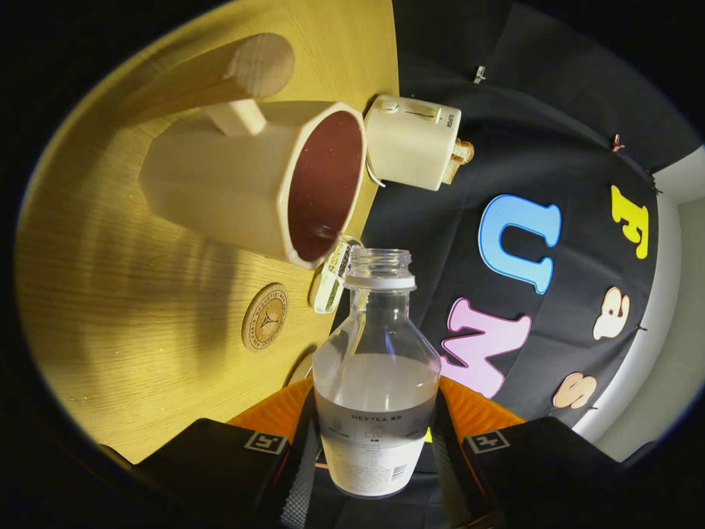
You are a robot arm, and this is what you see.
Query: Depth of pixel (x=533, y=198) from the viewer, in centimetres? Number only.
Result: 64.0
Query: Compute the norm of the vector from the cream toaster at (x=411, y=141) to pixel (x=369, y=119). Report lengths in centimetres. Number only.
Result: 8.2
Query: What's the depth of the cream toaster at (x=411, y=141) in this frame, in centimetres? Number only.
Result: 34.5
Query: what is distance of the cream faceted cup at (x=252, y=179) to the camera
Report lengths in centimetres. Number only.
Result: 6.0
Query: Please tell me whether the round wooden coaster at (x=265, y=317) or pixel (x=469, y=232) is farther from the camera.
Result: pixel (x=469, y=232)
